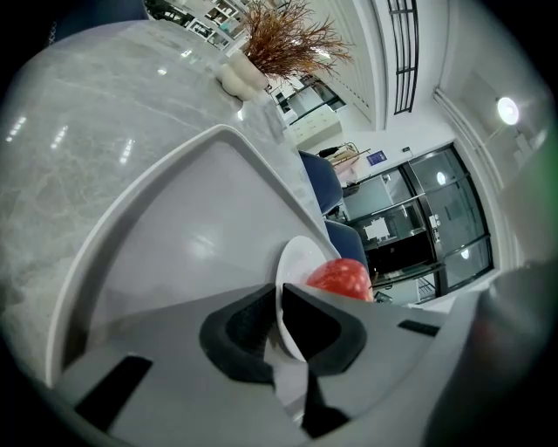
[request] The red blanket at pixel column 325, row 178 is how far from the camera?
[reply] I can't tell, because I don't see any red blanket.
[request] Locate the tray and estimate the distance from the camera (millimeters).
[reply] column 174, row 219, 79 mm
